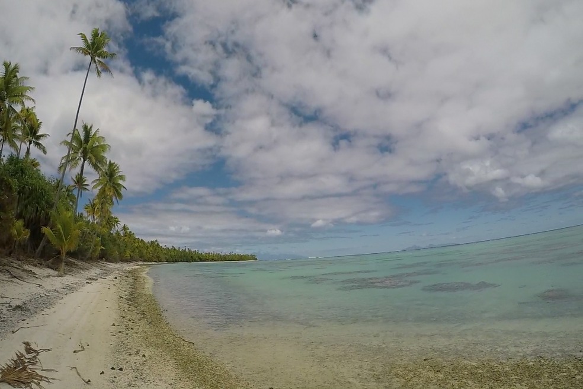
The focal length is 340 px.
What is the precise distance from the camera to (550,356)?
7.29 m

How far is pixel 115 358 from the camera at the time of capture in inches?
272

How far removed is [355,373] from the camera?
7.03 metres

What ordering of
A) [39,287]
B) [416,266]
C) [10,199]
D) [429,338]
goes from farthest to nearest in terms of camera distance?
[416,266]
[10,199]
[39,287]
[429,338]

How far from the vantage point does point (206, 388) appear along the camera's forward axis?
6.09 metres

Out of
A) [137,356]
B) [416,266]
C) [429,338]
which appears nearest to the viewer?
[137,356]

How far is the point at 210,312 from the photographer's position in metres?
14.4

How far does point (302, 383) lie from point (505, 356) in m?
4.71

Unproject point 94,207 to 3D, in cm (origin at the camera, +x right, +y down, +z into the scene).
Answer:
(-2867, 185, 4912)

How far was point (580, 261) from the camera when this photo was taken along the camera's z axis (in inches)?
983

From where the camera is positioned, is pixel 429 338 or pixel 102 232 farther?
pixel 102 232

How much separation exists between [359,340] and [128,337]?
20.5ft

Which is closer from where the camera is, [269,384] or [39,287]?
[269,384]

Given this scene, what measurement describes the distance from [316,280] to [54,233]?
21.6m

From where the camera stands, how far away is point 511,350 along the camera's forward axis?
26.0 ft

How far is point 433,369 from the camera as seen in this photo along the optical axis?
7039 millimetres

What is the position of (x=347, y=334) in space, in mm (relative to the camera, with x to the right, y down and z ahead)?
(1703, 4261, 10266)

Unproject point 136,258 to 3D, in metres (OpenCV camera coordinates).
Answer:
(-36.09, 14.84, 78.62)

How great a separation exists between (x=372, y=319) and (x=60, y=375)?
9554 mm

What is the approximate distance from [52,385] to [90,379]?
0.59 metres

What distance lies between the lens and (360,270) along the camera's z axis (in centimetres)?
4759

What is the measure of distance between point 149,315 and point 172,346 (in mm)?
4445

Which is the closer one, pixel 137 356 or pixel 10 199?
pixel 137 356
